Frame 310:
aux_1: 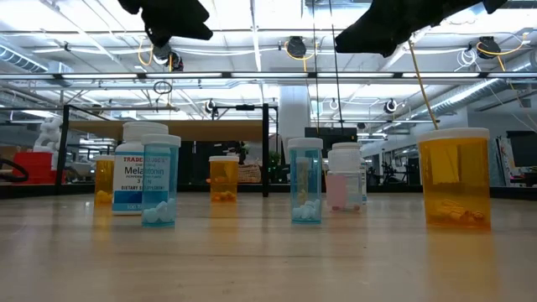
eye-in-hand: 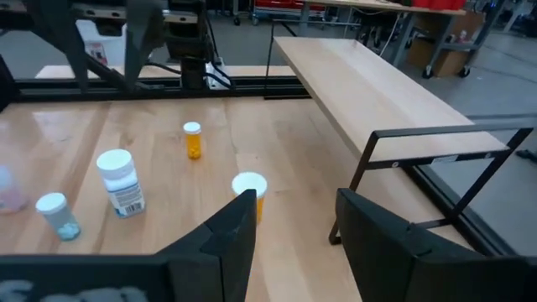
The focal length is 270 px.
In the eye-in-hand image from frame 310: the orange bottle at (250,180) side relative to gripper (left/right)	left
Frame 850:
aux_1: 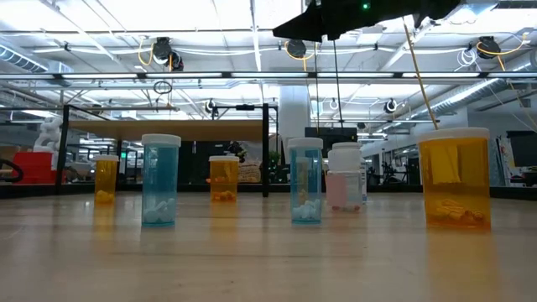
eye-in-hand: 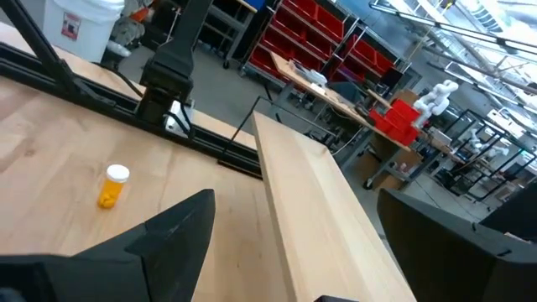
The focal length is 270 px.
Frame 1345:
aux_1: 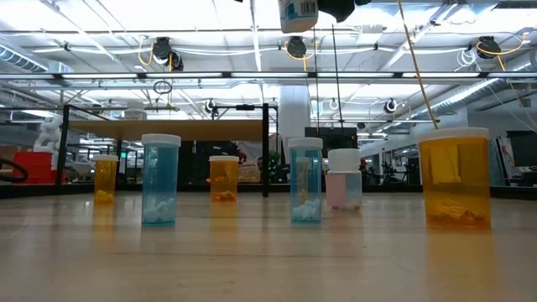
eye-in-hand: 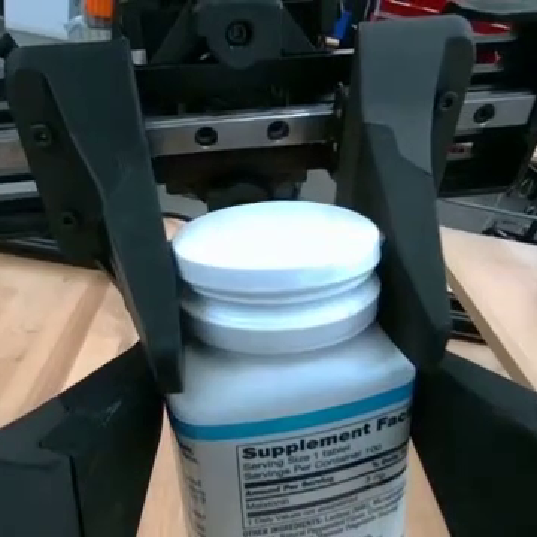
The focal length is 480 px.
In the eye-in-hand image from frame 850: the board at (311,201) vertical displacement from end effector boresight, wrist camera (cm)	14.0 down
